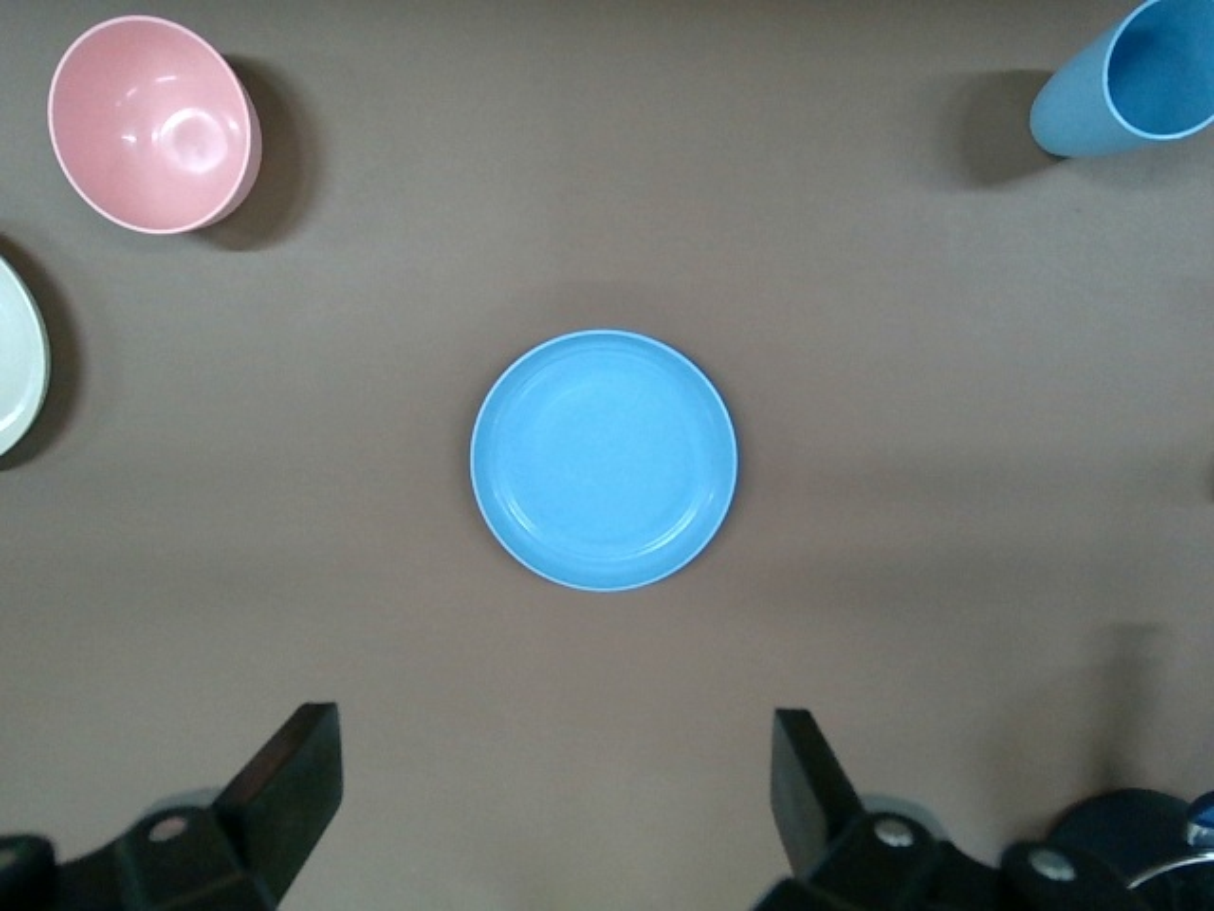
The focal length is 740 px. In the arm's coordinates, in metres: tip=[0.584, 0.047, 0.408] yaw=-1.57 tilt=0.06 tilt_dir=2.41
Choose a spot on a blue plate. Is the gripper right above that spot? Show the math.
Blue plate: pixel (604, 446)
Going straight down, the gripper lands at: (614, 451)
Gap right in the picture ~ -0.008 m
Gap up in the picture ~ 0.003 m
Picture right, in the arm's axes = (cos(yaw), sin(yaw)) = (cos(-1.57), sin(-1.57)) = (0.001, -1.000)
Picture up, in the arm's axes = (-sin(yaw), cos(yaw)) = (1.000, 0.001)
Move = gap right * picture right + gap up * picture up = -0.008 * (0.001, -1.000) + 0.003 * (1.000, 0.001) = (0.003, 0.008) m
Goal = tip + move = (0.584, 0.047) + (0.003, 0.008) = (0.587, 0.055) m
Length of the move = sqrt(0.003**2 + 0.008**2) = 0.009 m
Lined up (within 0.02 m)? 0.009 < 0.02, so yes
